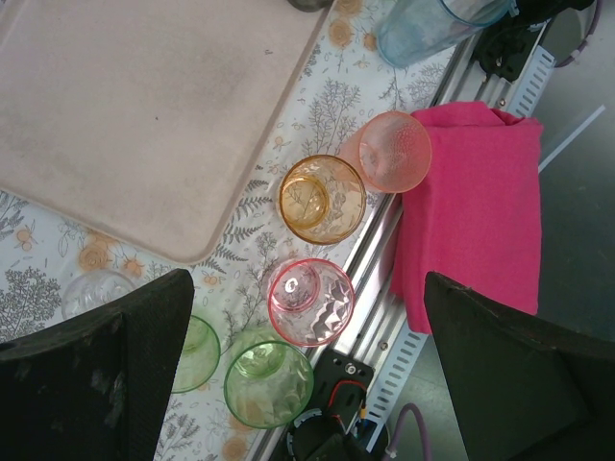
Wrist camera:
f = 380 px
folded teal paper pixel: Not in the image
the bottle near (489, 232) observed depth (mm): Not in view
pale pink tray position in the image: (143, 107)
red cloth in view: Yes
